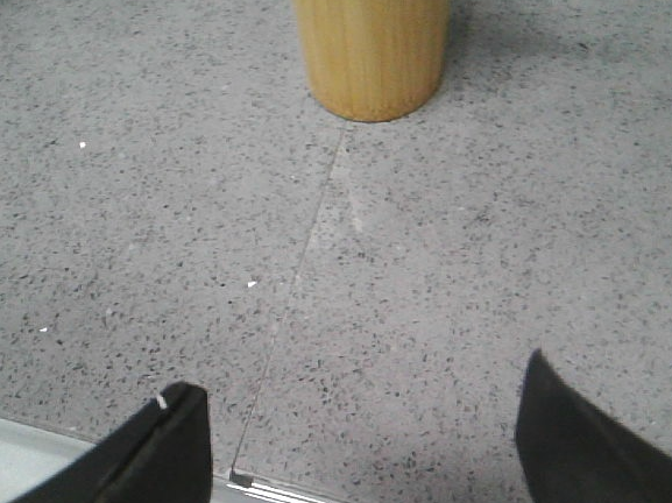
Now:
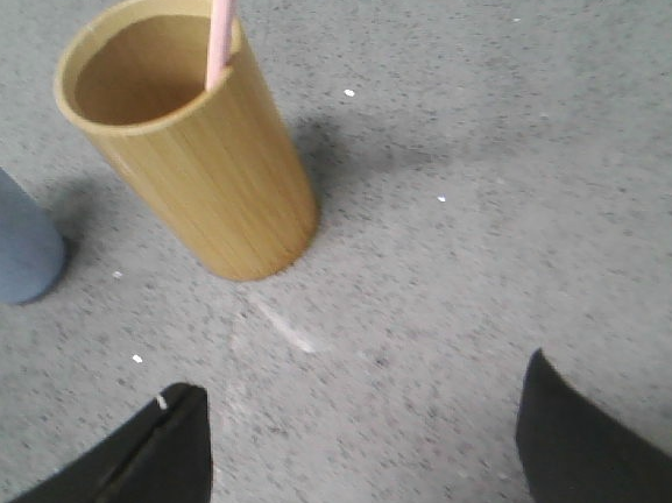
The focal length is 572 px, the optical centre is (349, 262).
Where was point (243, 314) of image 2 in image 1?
[347, 149]
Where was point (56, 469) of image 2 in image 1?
[135, 245]
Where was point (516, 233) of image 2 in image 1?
[644, 135]
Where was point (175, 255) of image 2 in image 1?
[287, 82]
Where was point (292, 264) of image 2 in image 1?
[407, 116]
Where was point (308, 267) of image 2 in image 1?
[421, 122]
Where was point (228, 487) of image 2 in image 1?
[307, 297]
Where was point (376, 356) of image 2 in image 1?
[478, 215]
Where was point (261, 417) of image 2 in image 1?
[351, 244]
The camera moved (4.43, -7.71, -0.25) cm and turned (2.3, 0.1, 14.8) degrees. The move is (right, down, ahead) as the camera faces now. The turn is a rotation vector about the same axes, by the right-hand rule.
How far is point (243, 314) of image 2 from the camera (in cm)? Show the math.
Same point in image 1: (347, 149)
Lens distortion: small
Without the rotation = (347, 149) rotated by (-2.3, -0.1, -14.8) degrees = (320, 177)
Disparity in y = 177 − 314 = -137 px
Pixels from centre = 177 − 262 = -85 px
Depth = (focal length × move down − pixels from centre × move ahead) ÷ disparity = (572 × (-7.71) − (-85) × (-0.25)) ÷ (-137) = (-4410.12 − 21.25) ÷ (-137) = -4431.37 ÷ (-137) = 32.3 cm
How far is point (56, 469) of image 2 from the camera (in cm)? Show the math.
Same point in image 1: (135, 245)
Lens distortion: small
Without the rotation = (135, 245) rotated by (-2.3, -0.1, -14.8) degrees = (139, 323)
Disparity in y = 323 − 469 = -146 px
Pixels from centre = 323 − 262 = 61 px
Depth = (focal length × move down − pixels from centre × move ahead) ÷ disparity = (572 × (-7.71) − 61 × (-0.25)) ÷ (-146) = (-4410.12 − (-15.25)) ÷ (-146) = -4394.87 ÷ (-146) = 30.1 cm
